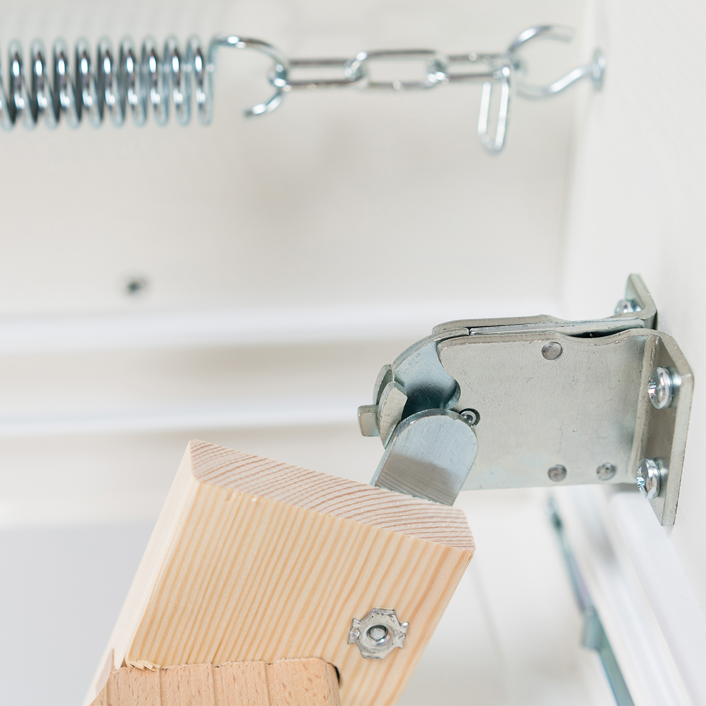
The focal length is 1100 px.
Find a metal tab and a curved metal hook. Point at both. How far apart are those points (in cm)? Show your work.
Metal tab: at (429, 456), depth ~ 32.4 cm
Curved metal hook: at (564, 80), depth ~ 39.9 cm
Gap in the image plane ~ 14.0 cm
Depth gap = 39.9 - 32.4 = 7.5 cm
Total distance = sqrt(gap in the image plane**2 + depth gap**2) = sqrt(14.0**2 + 7.5**2) = 15.9 cm
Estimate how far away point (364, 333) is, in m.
0.46
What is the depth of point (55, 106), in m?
0.40
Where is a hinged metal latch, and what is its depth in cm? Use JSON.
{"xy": [536, 407], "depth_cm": 33.3}
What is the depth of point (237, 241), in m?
0.46
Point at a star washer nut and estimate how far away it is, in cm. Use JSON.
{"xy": [378, 633], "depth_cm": 29.9}
